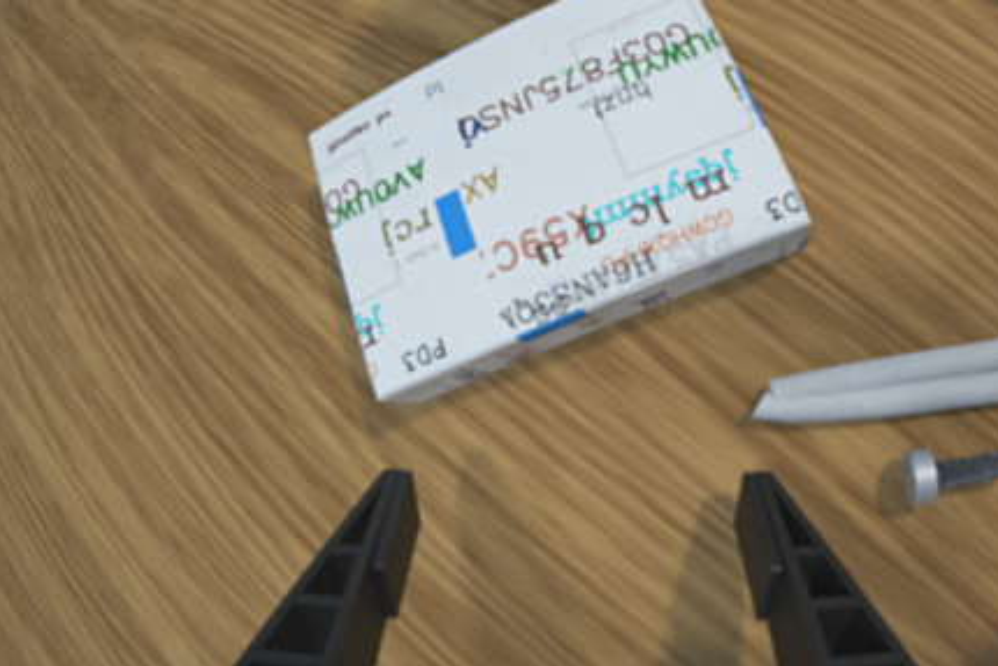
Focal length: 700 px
Figure out whether the bolt lies left or right of the hand.

right

Check whether the box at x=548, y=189 sits less than 10 centimetres away from the jaw tips. (Y/N)

Y

What's the straight-line gap from fingertip to the surface at x=467, y=82? (Unit: centimeters) A rough figure will do.

approximately 9 centimetres

